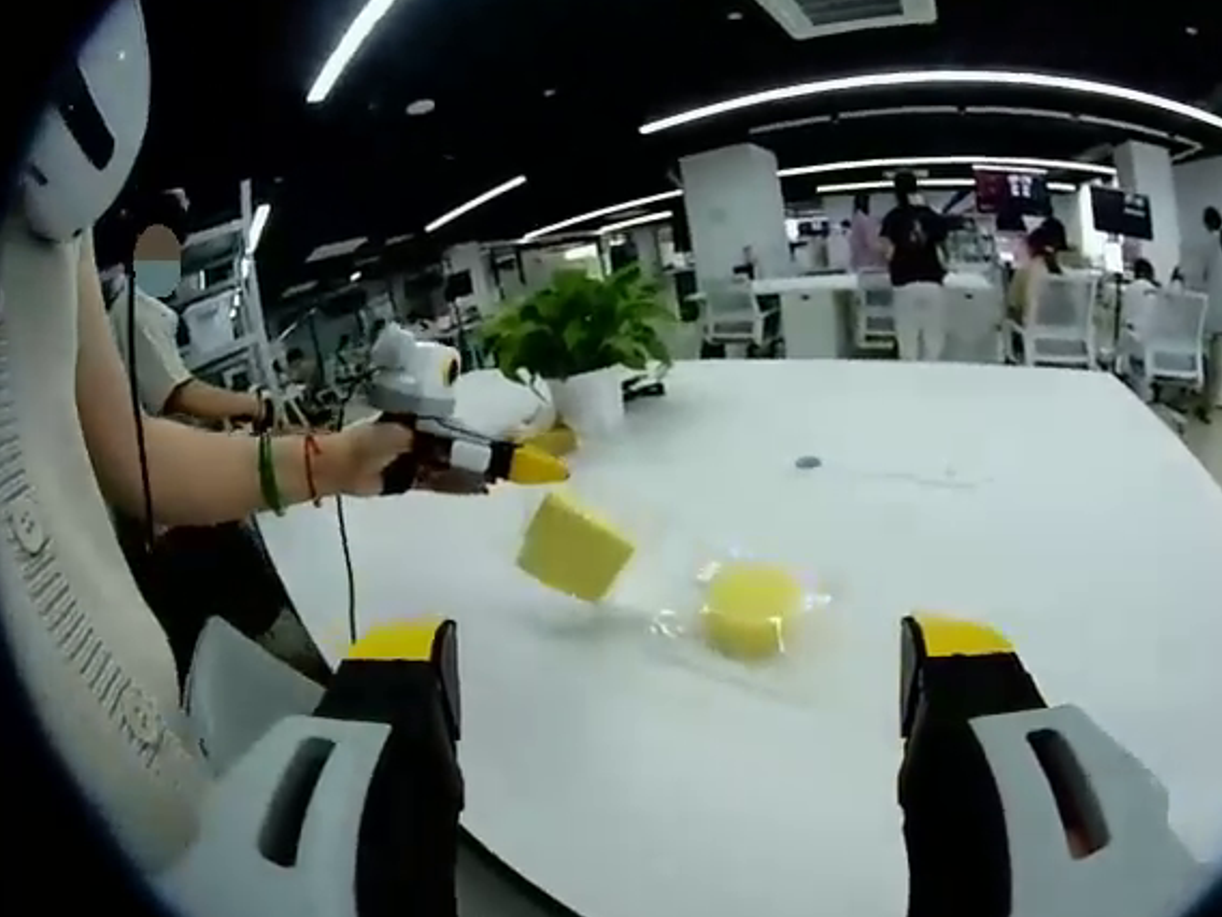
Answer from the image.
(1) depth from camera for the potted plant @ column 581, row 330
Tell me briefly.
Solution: From the lens, the potted plant @ column 581, row 330 is about 30.4 inches away.
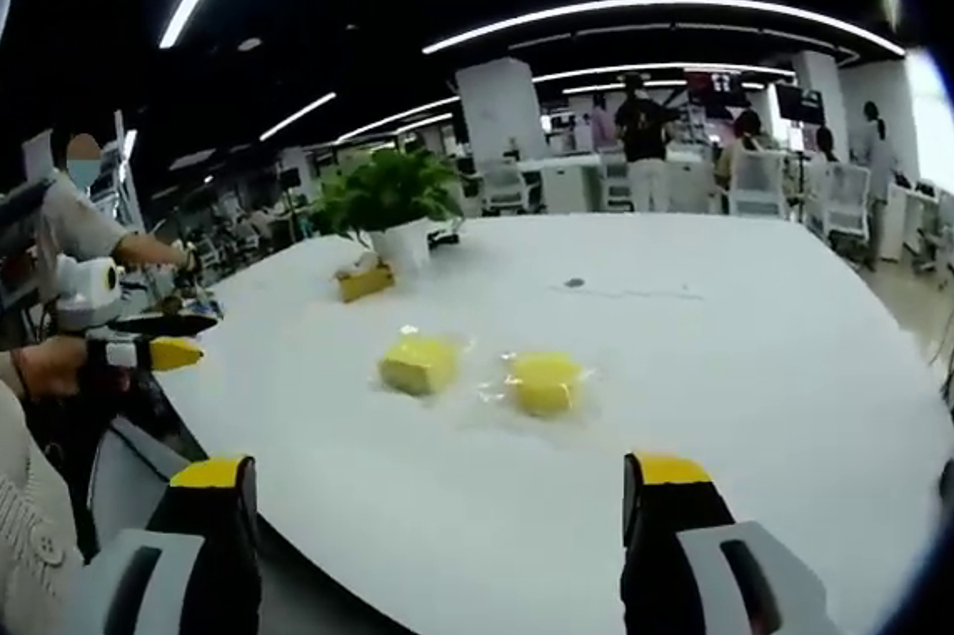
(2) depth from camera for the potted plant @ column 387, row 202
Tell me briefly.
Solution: From the lens, the potted plant @ column 387, row 202 is about 29.7 inches away.
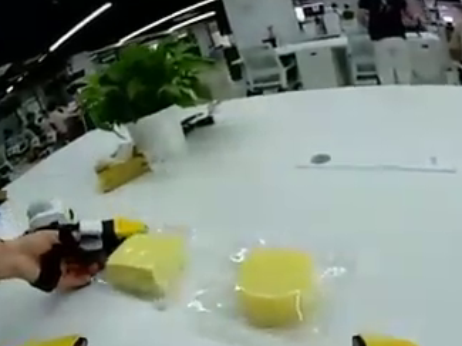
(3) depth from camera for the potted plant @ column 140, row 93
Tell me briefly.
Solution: From the lens, the potted plant @ column 140, row 93 is about 24.7 inches away.
